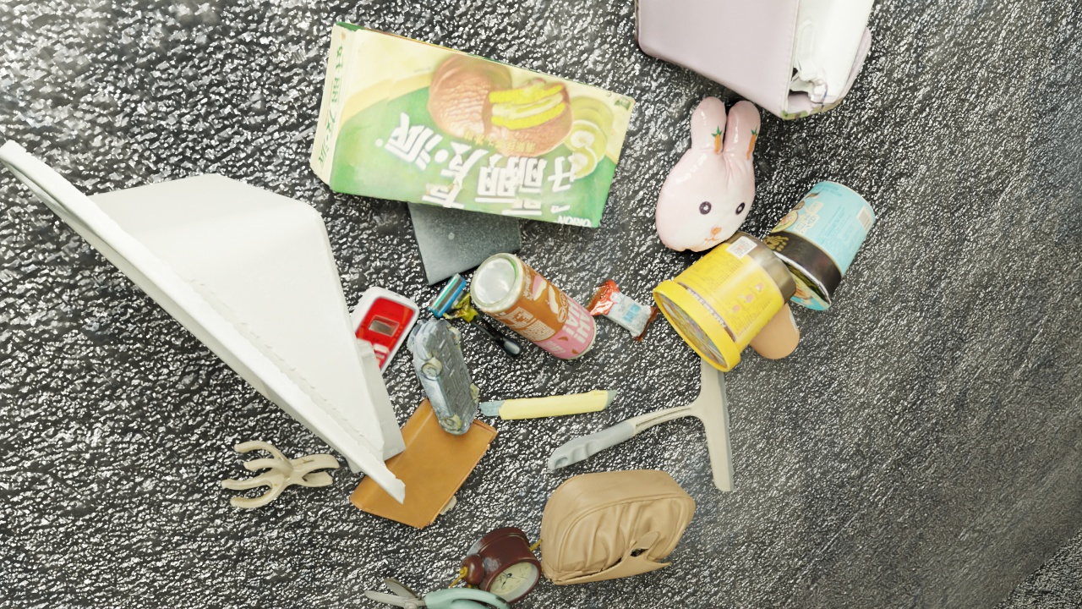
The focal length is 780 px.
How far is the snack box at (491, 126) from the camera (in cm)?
61.0
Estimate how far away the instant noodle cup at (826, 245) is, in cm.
89.7
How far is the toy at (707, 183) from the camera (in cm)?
79.0
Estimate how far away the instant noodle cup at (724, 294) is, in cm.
84.0
